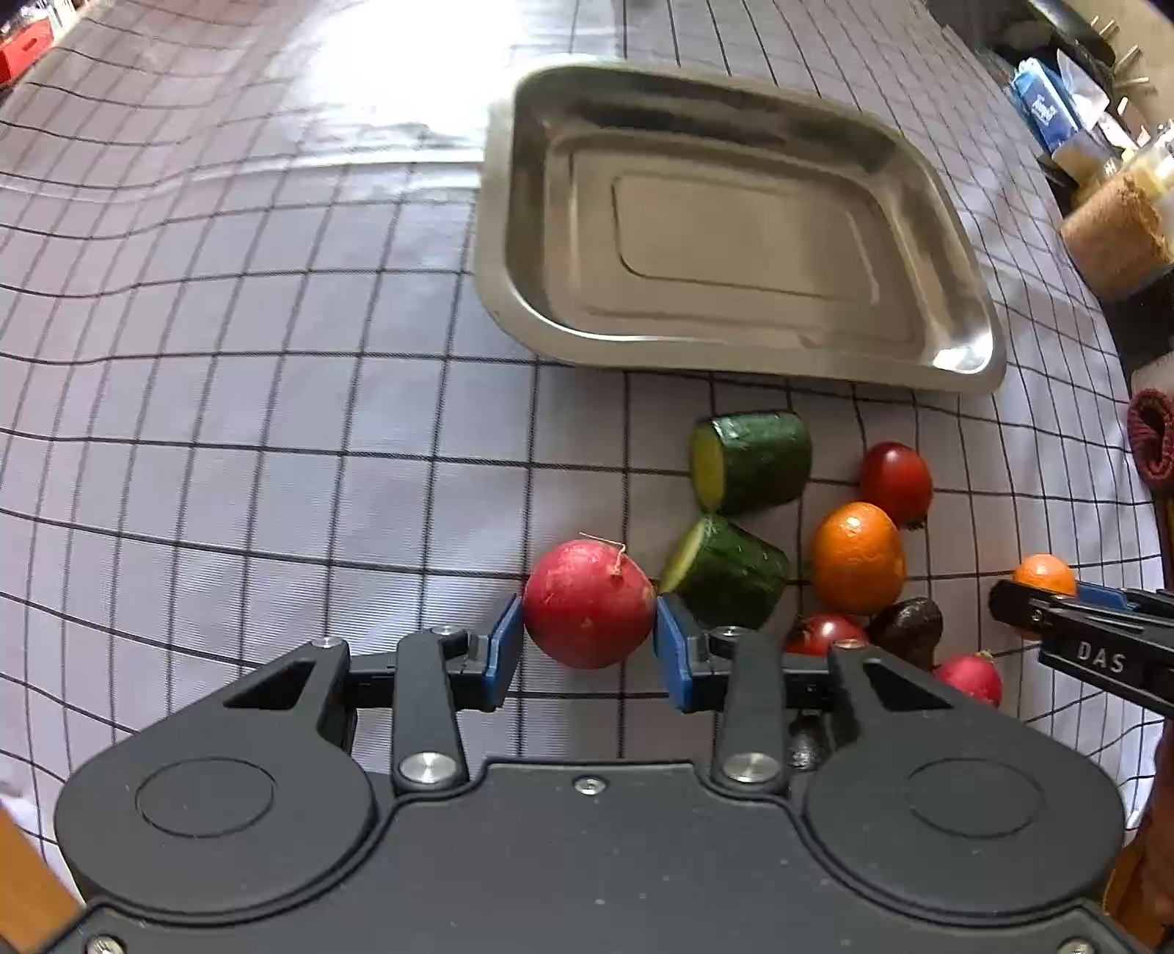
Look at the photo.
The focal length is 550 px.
If the red radish at (588,603) were slid straight toward the small radish at (969,676), would it move right or left across the image?
1) left 2) right
-> 2) right
Which direction, right or left as seen by the camera, moves the small radish at (969,676) horizontally farther from the red radish at (588,603)?
1) right 2) left
-> 1) right
